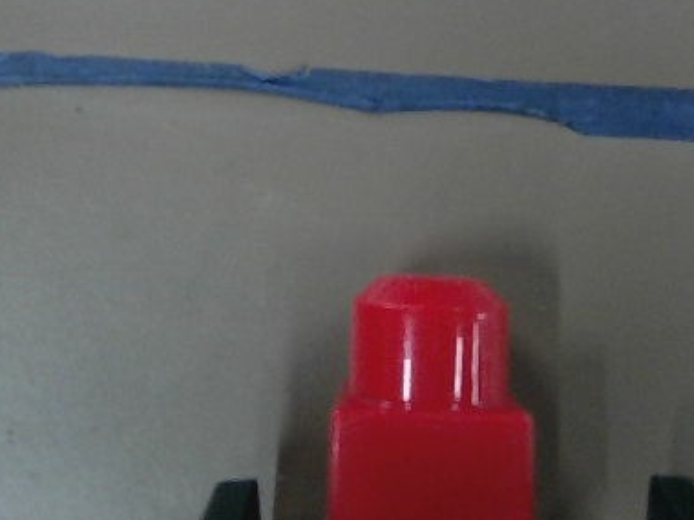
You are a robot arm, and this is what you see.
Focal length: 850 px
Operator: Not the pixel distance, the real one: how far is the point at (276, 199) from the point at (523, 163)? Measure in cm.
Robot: 4.8 centimeters
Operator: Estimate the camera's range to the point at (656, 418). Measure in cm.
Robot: 16.1 centimeters
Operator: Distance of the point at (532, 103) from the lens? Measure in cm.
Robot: 16.1 centimeters
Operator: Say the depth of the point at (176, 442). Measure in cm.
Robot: 16.4 centimeters
